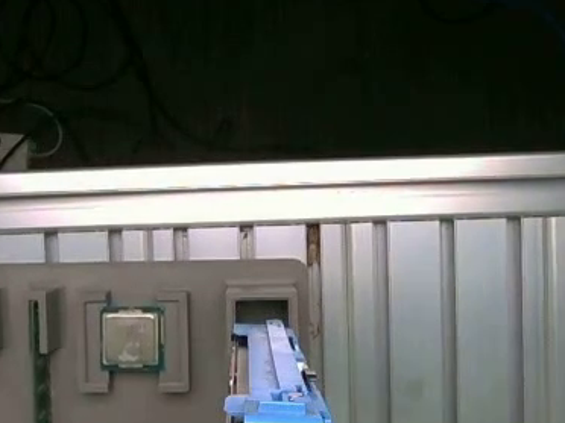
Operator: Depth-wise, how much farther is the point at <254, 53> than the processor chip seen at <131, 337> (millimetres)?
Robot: 856
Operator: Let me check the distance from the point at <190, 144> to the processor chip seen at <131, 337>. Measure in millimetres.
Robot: 879
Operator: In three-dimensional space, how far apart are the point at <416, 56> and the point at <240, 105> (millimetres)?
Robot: 357
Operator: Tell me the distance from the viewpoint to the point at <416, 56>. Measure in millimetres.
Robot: 1207
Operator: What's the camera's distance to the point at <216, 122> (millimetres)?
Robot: 1189
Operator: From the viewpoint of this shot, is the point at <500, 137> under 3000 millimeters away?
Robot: Yes
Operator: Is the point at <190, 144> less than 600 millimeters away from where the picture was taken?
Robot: No
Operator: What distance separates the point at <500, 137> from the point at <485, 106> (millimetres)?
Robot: 67
